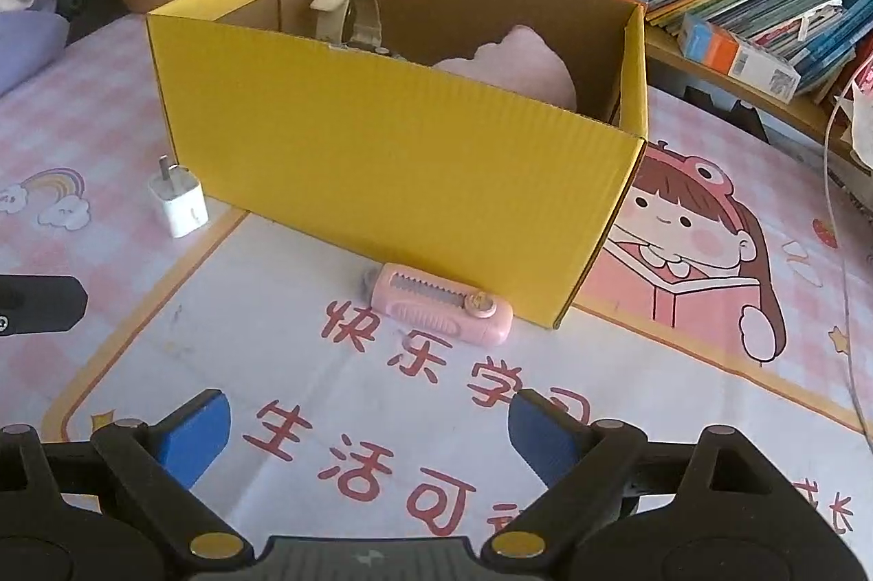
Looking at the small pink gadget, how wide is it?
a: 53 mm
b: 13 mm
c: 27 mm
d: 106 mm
c
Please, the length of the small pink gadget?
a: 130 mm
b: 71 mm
b
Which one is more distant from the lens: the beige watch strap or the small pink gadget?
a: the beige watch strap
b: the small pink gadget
a
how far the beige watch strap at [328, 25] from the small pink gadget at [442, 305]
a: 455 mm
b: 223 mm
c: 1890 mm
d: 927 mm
b
